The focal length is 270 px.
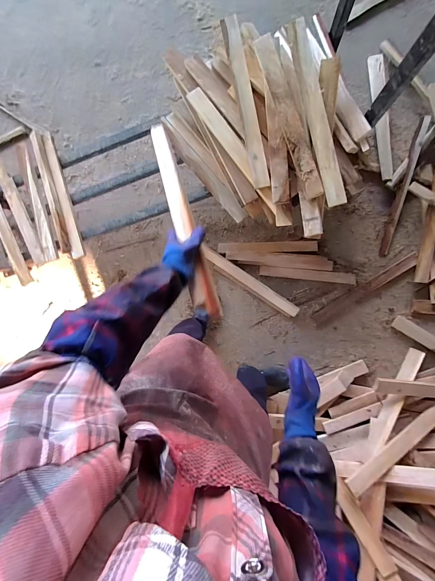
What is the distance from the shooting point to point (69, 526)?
0.12m

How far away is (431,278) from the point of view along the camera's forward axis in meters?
1.12

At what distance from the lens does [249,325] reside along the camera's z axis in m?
1.29

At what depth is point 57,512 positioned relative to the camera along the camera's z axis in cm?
12.1

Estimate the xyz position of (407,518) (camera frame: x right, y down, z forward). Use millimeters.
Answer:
(745, 893, 1077)

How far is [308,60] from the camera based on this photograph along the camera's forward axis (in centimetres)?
80.9

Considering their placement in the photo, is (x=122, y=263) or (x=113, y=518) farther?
(x=122, y=263)

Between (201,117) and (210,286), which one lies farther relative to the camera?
(201,117)

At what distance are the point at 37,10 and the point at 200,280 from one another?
1.89 metres

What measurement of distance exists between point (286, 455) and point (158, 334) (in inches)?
38.50

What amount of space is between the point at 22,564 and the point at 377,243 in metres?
1.33

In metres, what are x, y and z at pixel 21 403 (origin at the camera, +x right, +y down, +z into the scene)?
(-0.130, 0.075, 0.182)

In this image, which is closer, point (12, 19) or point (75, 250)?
point (75, 250)

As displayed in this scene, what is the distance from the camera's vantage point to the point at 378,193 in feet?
3.77

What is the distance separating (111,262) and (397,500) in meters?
1.63

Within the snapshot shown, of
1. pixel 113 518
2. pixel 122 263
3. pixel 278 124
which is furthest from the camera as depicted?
pixel 122 263

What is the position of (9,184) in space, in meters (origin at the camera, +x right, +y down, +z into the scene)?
(-0.915, -0.467, 1.211)

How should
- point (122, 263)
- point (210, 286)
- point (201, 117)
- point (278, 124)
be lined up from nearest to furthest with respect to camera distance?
1. point (210, 286)
2. point (278, 124)
3. point (201, 117)
4. point (122, 263)

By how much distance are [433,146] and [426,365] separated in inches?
35.96

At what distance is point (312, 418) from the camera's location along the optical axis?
51.4 centimetres

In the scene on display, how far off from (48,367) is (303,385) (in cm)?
43.2

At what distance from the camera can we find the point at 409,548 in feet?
3.37

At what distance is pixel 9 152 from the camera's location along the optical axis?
55.93 inches
